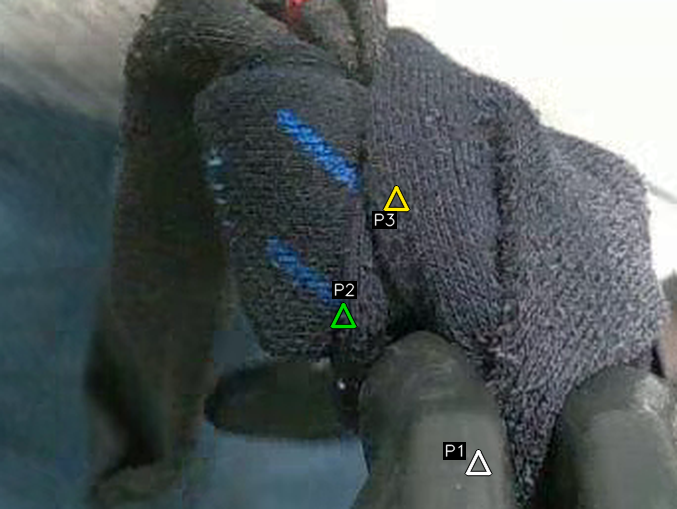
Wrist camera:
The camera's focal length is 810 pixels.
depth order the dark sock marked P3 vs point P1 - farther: The dark sock marked P3
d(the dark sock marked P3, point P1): 4 centimeters
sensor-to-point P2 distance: 10 centimeters
